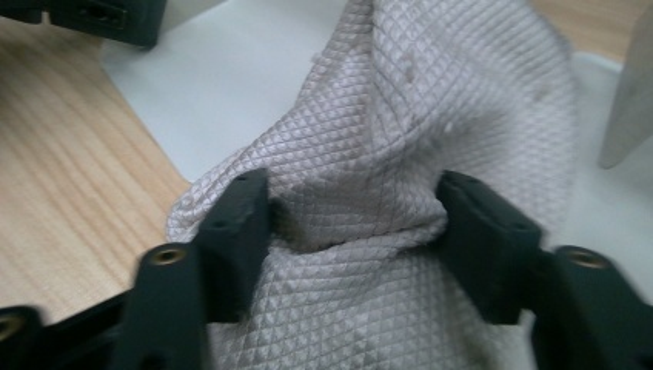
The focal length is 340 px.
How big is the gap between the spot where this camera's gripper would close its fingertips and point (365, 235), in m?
0.024

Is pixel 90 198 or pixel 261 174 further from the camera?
pixel 90 198

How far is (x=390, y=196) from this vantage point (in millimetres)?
87

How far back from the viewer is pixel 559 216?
0.318ft

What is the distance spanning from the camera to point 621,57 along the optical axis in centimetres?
14.6

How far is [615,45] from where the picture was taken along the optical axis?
0.149 meters

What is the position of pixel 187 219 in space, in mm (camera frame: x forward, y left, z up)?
(96, 40, -10)

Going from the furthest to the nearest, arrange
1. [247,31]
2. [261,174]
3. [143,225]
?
[247,31] → [143,225] → [261,174]

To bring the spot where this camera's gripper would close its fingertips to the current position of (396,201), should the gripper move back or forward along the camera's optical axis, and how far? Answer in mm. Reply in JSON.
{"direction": "back", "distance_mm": 25}

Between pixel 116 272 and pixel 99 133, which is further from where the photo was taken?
pixel 99 133

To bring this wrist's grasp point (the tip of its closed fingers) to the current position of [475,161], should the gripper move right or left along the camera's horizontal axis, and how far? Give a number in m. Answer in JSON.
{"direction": "right", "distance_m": 0.037}

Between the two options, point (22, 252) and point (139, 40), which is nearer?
point (22, 252)

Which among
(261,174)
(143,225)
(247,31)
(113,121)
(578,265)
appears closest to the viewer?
(578,265)

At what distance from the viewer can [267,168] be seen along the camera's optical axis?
3.80 inches

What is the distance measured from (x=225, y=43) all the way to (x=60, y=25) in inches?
2.50

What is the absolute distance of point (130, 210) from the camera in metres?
0.117

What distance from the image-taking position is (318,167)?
0.091 m

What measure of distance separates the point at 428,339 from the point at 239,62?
0.131 m

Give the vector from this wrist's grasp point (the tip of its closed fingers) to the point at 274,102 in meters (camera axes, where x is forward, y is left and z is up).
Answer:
(0.026, 0.030, 0.040)

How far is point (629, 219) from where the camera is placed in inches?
4.42

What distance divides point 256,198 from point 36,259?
8.7 cm

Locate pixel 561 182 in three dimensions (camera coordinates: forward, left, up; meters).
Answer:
(0.100, -0.071, 0.001)

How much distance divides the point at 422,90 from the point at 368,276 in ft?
0.169

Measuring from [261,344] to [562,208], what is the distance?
0.092 metres

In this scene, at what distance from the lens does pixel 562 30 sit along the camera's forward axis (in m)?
0.155

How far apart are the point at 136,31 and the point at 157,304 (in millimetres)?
135

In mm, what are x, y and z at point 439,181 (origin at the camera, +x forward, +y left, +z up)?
(94, -32, 1)
